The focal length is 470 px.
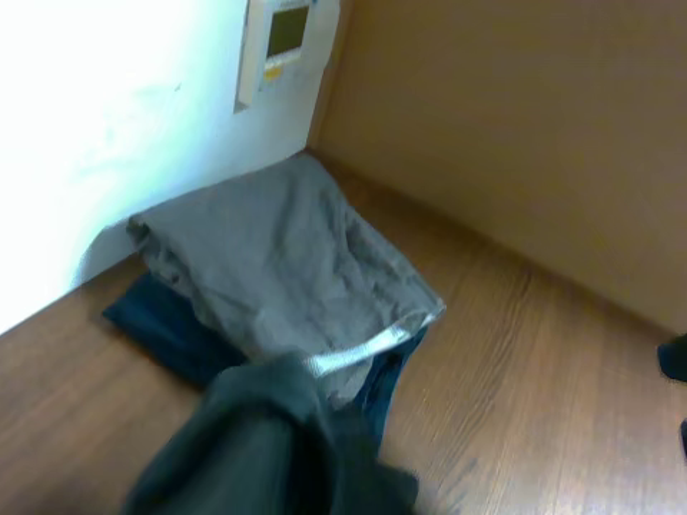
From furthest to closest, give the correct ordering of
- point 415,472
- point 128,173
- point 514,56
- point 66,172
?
point 514,56
point 128,173
point 415,472
point 66,172

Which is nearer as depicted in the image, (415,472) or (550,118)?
(415,472)

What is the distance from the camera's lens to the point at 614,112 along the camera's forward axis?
0.586 metres

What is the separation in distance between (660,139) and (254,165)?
20.37 inches

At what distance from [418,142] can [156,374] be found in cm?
50.3

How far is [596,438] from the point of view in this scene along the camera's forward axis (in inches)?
19.73

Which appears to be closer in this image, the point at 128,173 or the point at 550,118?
the point at 128,173

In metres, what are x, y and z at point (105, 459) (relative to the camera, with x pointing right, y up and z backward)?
(-0.189, -0.161, -0.353)

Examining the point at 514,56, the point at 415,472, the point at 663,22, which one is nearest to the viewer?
the point at 415,472

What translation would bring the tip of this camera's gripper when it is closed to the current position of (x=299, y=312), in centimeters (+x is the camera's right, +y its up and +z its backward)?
(-3.3, -1.7, -33.3)

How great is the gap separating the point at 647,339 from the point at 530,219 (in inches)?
8.69

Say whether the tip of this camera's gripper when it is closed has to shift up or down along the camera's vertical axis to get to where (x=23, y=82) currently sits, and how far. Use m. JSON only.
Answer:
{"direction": "up", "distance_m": 0.158}

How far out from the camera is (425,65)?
0.660 meters

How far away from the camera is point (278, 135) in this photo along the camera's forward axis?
2.262 ft

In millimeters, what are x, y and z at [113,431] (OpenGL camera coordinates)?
(-191, -145, -371)

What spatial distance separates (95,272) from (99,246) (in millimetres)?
33

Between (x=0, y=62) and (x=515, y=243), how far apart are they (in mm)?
664

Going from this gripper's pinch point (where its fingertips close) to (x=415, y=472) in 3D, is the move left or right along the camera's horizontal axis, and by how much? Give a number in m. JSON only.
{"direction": "right", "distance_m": 0.072}

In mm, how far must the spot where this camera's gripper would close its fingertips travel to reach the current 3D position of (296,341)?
304

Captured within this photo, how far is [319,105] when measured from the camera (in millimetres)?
753

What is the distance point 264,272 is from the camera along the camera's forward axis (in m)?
0.438

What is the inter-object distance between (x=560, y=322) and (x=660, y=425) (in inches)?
6.02

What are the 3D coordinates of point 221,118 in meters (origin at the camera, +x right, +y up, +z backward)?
(-0.145, 0.164, -0.538)

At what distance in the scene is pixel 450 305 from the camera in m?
0.597

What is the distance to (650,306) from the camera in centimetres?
68.1

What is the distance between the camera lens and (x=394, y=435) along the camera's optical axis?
439 millimetres

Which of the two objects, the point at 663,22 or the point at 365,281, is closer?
the point at 365,281
